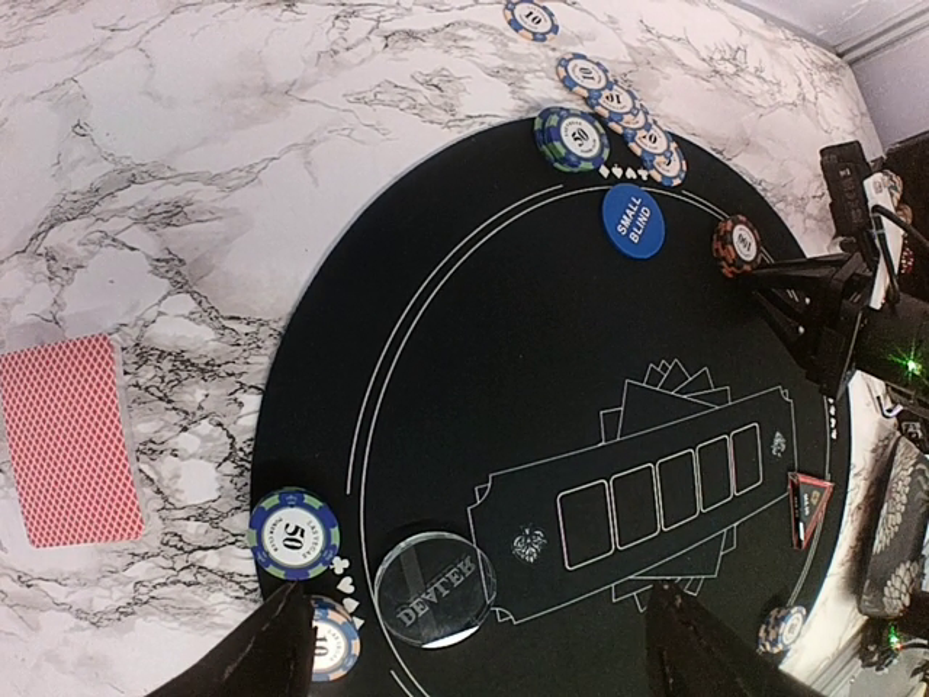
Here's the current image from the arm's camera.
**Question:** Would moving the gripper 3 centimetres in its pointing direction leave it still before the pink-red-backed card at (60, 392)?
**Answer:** yes

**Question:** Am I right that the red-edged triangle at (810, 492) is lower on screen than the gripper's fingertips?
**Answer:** No.

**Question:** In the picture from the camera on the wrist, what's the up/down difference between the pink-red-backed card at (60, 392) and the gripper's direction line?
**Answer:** Nudge it 0.7 centimetres up.

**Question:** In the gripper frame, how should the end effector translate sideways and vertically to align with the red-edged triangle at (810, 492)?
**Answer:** The gripper should go 27.3 centimetres right and 14.8 centimetres down.

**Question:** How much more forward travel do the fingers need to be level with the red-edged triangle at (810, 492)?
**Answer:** About 18.8 centimetres.

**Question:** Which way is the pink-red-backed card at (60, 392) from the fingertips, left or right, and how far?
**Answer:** Probably 18.0 centimetres left.

